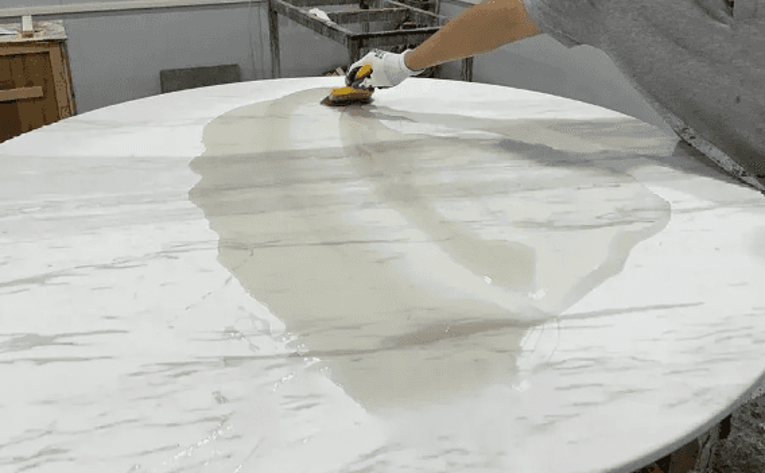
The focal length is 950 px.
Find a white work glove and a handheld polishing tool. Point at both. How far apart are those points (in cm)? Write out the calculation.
White work glove: at (381, 70), depth ≈ 220.0 cm
Handheld polishing tool: at (352, 90), depth ≈ 217.5 cm
Offset across the image ≈ 8.4 cm
Depth offset = 220.0 − 217.5 = 2.5 cm
Distance = √(offset across the image² + depth offset²) = √(8.4² + 2.5²) = 8.8 cm
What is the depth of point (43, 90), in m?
2.919
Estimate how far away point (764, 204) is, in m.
1.694
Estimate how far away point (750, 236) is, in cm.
159.3
